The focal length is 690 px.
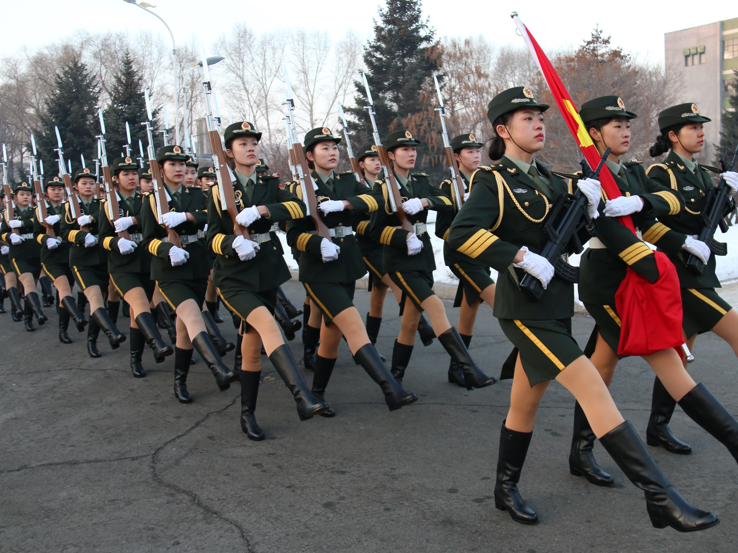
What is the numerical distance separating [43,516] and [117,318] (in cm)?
626

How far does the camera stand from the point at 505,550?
114 inches

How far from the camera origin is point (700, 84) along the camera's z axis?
205ft

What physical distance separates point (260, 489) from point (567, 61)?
2023 cm

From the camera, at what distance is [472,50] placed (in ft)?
95.7

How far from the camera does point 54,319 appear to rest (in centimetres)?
1002

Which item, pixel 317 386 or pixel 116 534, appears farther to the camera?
pixel 317 386

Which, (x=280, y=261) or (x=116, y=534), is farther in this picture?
(x=280, y=261)

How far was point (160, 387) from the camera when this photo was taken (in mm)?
6005

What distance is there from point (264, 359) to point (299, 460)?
3.00 metres

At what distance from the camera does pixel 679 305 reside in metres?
3.24

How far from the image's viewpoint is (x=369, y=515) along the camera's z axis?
10.9 feet

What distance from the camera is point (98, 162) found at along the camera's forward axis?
1343 cm

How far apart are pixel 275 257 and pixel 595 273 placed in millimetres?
2290

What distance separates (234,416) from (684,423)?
3.10 meters

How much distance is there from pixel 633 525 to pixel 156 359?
4557mm

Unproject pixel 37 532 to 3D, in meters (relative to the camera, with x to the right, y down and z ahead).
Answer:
(-1.57, 1.22, 3.28)

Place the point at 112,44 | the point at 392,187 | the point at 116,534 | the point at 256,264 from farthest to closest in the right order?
the point at 112,44 → the point at 392,187 → the point at 256,264 → the point at 116,534

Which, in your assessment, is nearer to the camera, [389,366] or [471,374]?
[471,374]

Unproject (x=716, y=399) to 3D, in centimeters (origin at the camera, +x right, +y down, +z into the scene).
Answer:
(165, 59, 321)

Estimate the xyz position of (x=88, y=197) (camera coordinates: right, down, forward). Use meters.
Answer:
(-3.44, -0.97, 8.48)

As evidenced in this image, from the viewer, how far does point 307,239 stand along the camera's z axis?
198 inches

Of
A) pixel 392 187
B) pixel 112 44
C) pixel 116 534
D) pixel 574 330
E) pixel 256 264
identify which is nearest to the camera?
pixel 116 534
